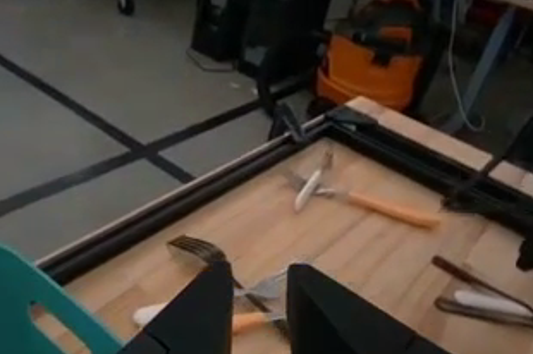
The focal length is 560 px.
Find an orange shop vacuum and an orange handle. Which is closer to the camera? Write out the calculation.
Orange shop vacuum: pixel (372, 66), depth ≈ 265.8 cm
Orange handle: pixel (422, 219), depth ≈ 66.1 cm
Comparison: 66.1 < 265.8
Closer: orange handle
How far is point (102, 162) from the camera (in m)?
2.217
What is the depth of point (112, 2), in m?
3.811
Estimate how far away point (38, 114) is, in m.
2.441
